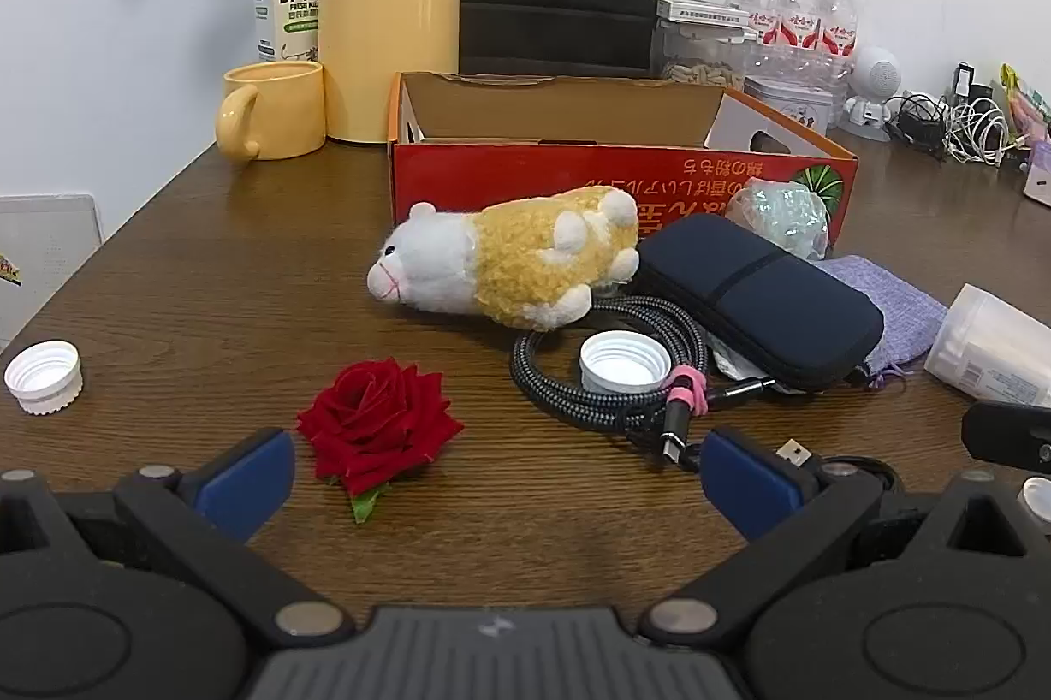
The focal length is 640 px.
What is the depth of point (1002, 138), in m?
0.747
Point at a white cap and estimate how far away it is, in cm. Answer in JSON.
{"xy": [43, 376], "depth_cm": 24.2}
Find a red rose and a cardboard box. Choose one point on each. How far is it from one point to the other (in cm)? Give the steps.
Red rose: at (381, 423), depth ≈ 22.1 cm
Cardboard box: at (481, 157), depth ≈ 37.1 cm
Gap across the image ≈ 12.6 cm
Depth gap = 37.1 − 22.1 = 15.0 cm
Distance = √(gap across the image² + depth gap²) = √(12.6² + 15.0²) = 19.6 cm
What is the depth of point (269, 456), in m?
0.122
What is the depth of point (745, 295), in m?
0.297
